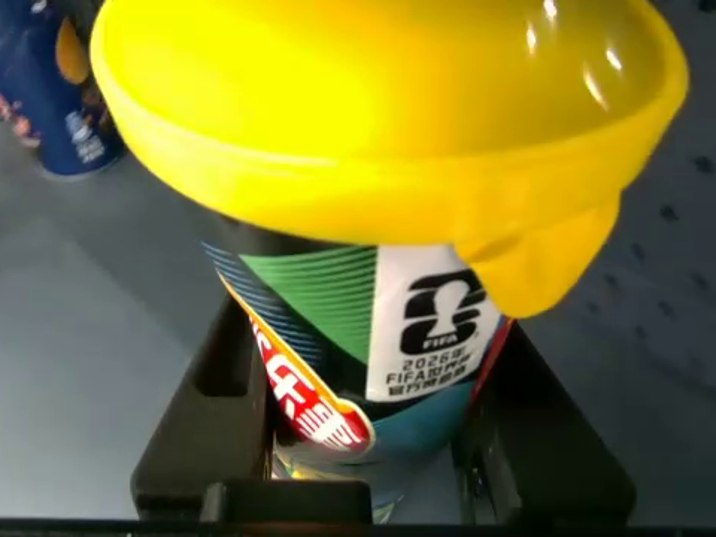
Prompt: depth check: point (x=157, y=239) vs point (x=142, y=372), which is farther
[A] point (x=142, y=372)
[B] point (x=157, y=239)
Response: [B] point (x=157, y=239)

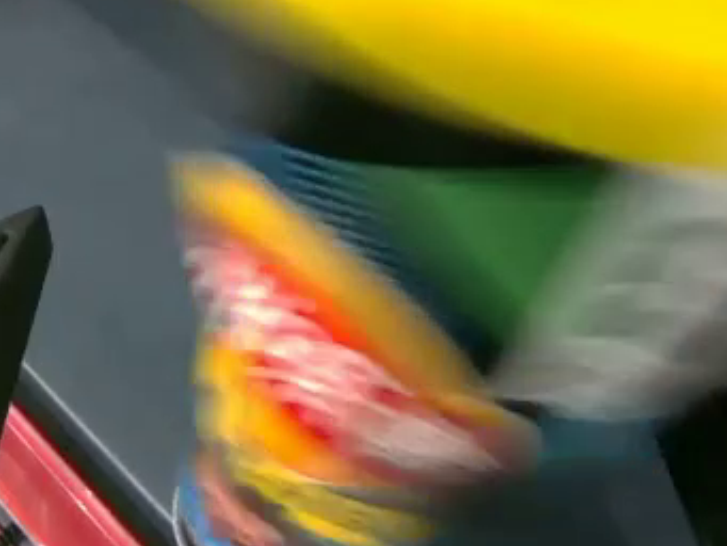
Prompt: depth check: point (x=75, y=523) vs point (x=107, y=141), which is farther
[A] point (x=75, y=523)
[B] point (x=107, y=141)
Response: [B] point (x=107, y=141)

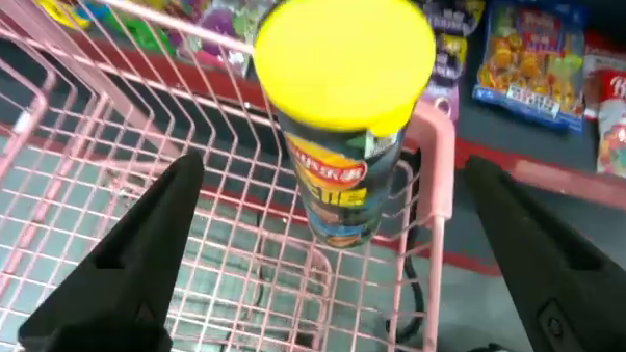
Prompt: depth check: point (x=588, y=318) vs point (x=563, y=156), which is farther
[A] point (x=563, y=156)
[B] point (x=588, y=318)
Response: [A] point (x=563, y=156)

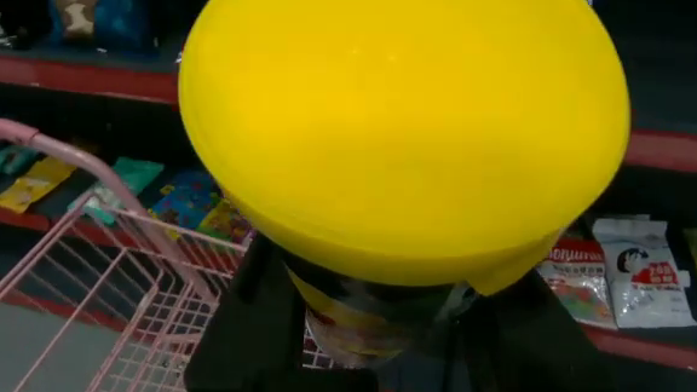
Prompt: depth check: point (x=93, y=349) vs point (x=443, y=391), which is farther
[A] point (x=443, y=391)
[B] point (x=93, y=349)
Response: [B] point (x=93, y=349)

